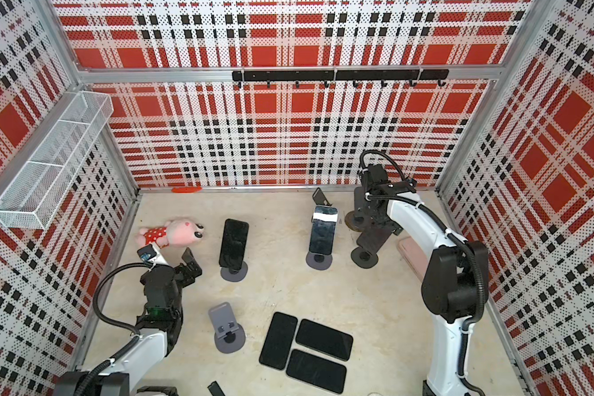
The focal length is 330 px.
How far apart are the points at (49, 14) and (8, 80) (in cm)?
21.4
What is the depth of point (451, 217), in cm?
120.4
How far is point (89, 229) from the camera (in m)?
1.003
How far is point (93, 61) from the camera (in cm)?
89.4
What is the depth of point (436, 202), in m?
1.207
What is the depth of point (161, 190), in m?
1.270
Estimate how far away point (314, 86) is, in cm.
96.5
